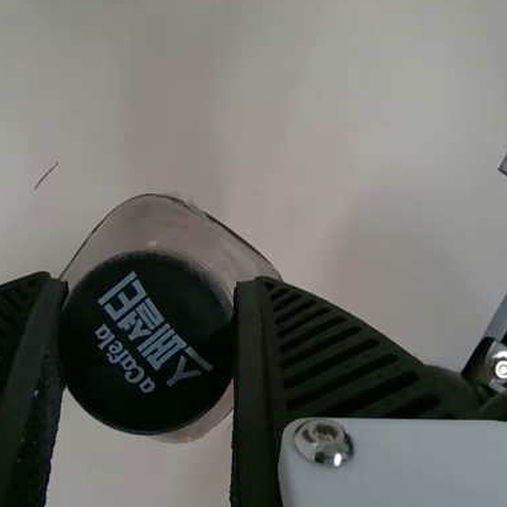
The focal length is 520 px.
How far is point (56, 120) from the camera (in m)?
0.339
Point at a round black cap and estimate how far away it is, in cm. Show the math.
Location: (144, 322)
Edges: (146, 251), (146, 432)
Span in pixels = 432 - 251 = 181 px
Real span ≈ 4.1 cm
Depth = focal length × real span / span in pixels = 520 × 4.1 / 181 = 11.8 cm
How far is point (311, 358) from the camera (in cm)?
9.5
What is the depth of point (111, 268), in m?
0.114
